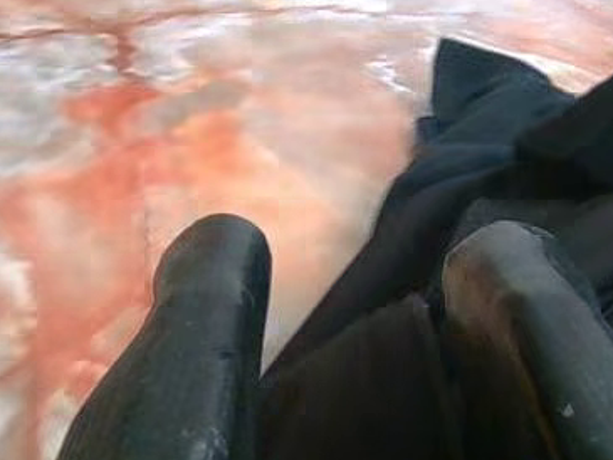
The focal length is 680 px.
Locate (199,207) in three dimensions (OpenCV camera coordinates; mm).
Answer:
(-38, -8, 240)

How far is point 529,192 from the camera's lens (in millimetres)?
212

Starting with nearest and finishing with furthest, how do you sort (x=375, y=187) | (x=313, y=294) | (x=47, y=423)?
(x=47, y=423), (x=313, y=294), (x=375, y=187)

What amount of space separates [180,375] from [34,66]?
30.8 cm

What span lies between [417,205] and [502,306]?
0.138 meters

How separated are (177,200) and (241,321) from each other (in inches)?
6.79

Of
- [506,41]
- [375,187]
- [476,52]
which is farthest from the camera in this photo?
[506,41]

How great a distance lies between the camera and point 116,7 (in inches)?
16.95

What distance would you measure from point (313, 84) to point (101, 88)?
10.5 centimetres

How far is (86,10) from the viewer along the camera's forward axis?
41.7 centimetres

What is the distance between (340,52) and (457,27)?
13.6cm

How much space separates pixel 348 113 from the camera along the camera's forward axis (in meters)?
0.324

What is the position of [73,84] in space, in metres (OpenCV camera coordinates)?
(-0.110, -0.068, 0.316)

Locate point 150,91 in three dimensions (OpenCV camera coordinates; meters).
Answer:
(-0.074, -0.066, 0.318)

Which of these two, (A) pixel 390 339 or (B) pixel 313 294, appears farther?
(B) pixel 313 294

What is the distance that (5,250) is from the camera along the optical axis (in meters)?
0.206

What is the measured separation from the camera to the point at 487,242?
3.70 inches

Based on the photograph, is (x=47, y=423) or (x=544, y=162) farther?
(x=544, y=162)

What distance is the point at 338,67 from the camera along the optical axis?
0.375 m

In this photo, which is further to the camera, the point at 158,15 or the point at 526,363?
the point at 158,15

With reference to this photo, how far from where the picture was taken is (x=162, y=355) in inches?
2.55

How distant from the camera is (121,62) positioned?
0.346m

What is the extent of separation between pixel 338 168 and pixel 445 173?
4.7 cm
